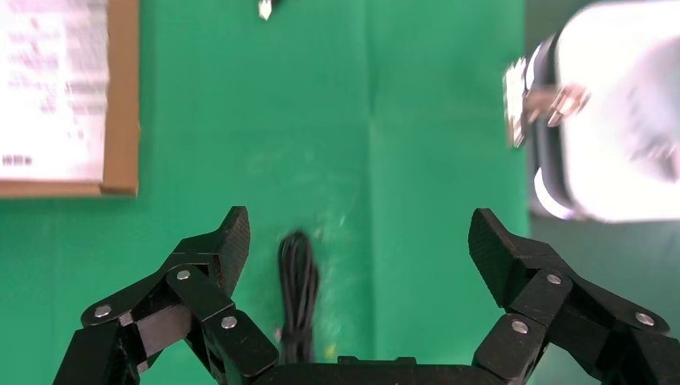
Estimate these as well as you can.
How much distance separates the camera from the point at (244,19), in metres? 0.356 metres
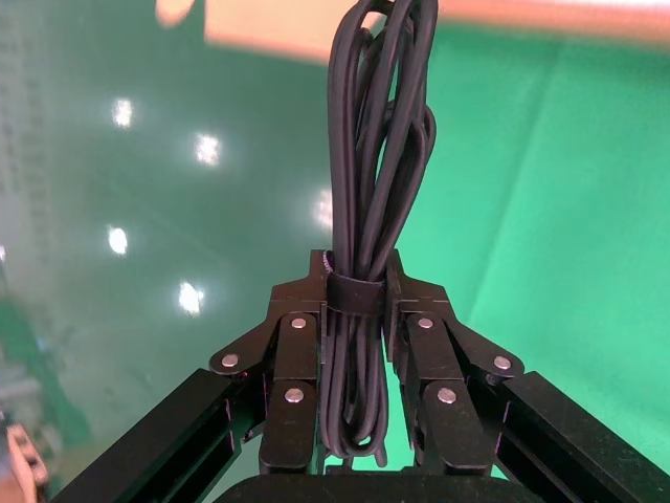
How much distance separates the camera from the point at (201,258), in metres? 0.491 metres
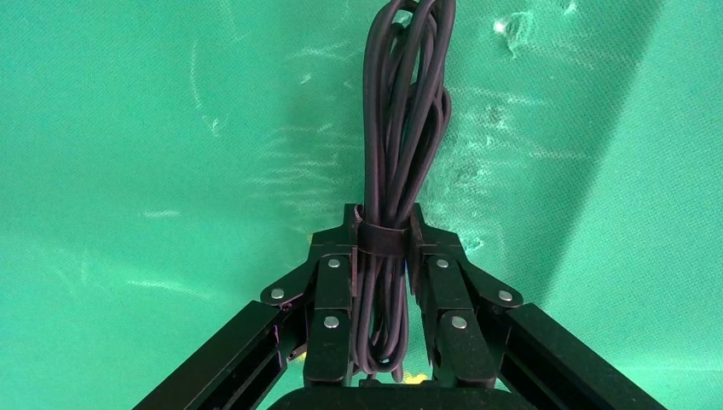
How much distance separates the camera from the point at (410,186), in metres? 0.146 metres
